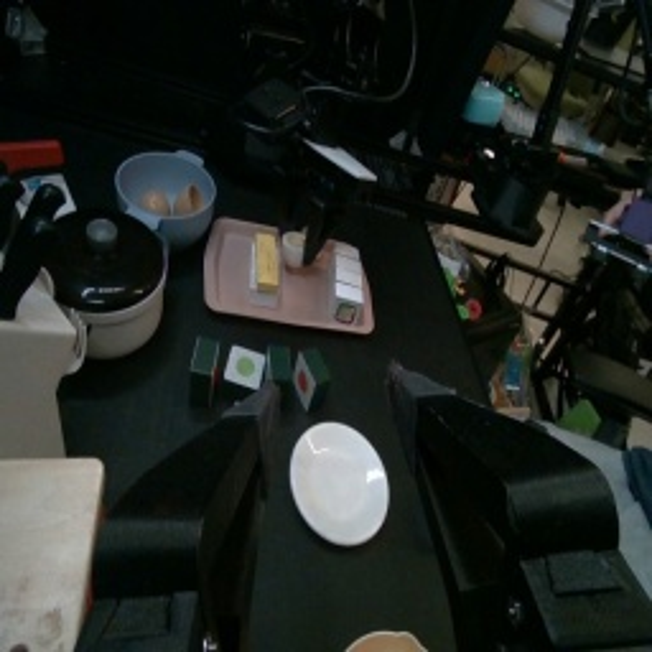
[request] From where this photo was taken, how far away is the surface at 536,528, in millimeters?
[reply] About 71 mm.
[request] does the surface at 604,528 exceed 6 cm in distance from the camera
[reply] Yes
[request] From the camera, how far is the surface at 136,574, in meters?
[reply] Roughly 0.068 m from the viewpoint.
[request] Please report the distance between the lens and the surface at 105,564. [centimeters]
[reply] Somewhere near 6.8 cm.
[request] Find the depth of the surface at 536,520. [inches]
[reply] It's about 2.8 in away.
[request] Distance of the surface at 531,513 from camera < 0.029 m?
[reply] No
